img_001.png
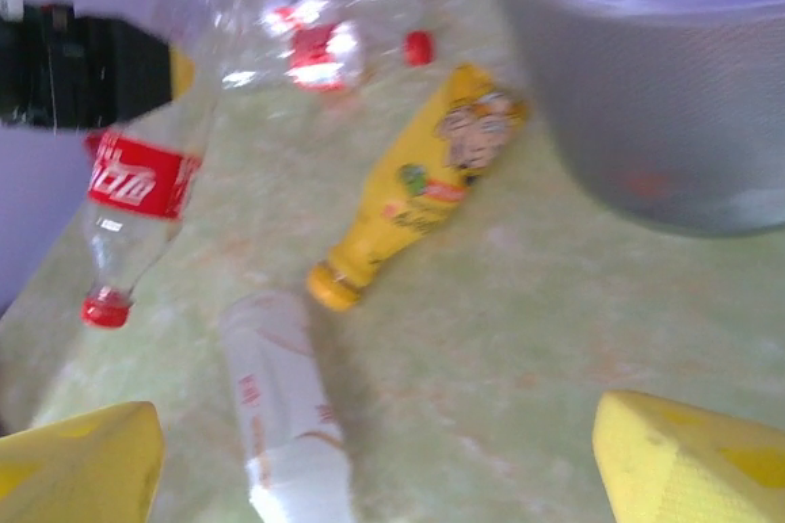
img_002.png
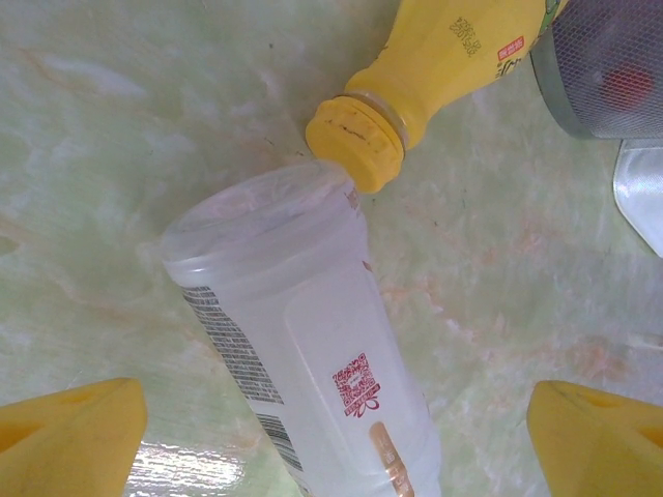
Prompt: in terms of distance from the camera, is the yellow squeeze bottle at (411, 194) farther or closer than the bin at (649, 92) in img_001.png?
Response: Farther

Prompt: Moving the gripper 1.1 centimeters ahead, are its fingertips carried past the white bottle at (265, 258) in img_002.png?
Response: No

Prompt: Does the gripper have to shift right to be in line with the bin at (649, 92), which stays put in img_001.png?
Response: Yes

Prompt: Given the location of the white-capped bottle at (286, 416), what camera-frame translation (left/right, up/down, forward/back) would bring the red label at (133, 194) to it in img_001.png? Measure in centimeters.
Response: 9.6 centimeters right / 14.9 centimeters down / 1.7 centimeters forward

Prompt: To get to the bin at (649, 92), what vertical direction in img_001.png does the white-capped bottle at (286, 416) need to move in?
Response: Up

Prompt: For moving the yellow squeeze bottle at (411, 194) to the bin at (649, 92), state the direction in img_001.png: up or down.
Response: Up

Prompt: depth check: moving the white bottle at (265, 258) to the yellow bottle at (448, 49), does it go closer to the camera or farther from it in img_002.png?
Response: Farther

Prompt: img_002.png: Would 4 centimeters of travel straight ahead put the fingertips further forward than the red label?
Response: Yes

